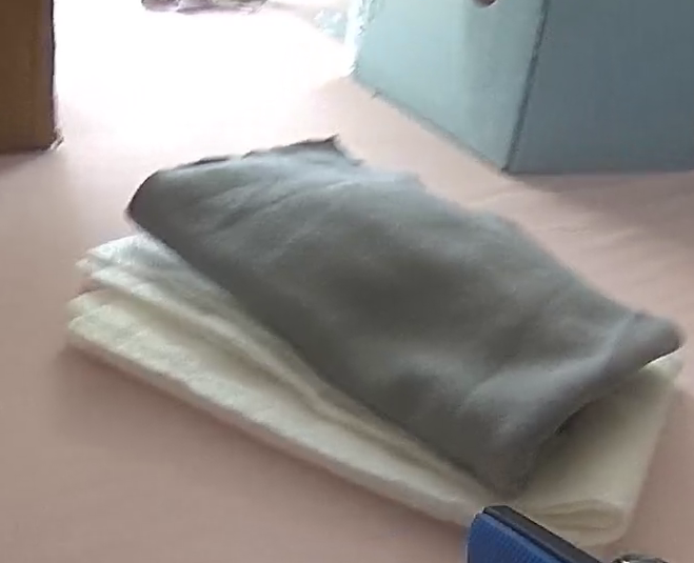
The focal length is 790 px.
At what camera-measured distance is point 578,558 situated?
11.0 cm

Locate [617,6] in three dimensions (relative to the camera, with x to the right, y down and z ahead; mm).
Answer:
(151, -149, 396)

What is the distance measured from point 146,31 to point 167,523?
0.489m

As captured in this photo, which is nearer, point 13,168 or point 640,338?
point 640,338

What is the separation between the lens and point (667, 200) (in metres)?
0.439

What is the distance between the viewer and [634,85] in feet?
1.426

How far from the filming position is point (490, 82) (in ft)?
1.343

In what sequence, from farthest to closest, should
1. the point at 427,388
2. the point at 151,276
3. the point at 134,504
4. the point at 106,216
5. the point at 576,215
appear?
the point at 576,215 → the point at 106,216 → the point at 151,276 → the point at 427,388 → the point at 134,504

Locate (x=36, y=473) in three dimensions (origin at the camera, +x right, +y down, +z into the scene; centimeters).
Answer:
(-7.4, 4.6, 17.6)

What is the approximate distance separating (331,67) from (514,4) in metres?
0.193

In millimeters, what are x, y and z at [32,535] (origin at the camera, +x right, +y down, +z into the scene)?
(-69, 56, 159)

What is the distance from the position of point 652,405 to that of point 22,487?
0.565 ft

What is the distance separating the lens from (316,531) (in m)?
0.178

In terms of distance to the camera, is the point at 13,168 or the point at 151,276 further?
the point at 13,168

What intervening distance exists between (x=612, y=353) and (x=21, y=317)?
0.567 ft

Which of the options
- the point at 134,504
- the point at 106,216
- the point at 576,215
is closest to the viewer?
the point at 134,504

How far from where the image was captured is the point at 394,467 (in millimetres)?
192

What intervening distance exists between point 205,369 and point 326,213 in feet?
0.196

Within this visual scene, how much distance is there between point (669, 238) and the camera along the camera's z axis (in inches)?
15.28

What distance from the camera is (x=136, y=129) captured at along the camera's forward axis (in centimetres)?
38.4

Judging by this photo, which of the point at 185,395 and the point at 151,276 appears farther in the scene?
the point at 151,276

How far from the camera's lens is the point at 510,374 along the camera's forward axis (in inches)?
7.67

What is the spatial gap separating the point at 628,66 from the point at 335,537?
34.8cm
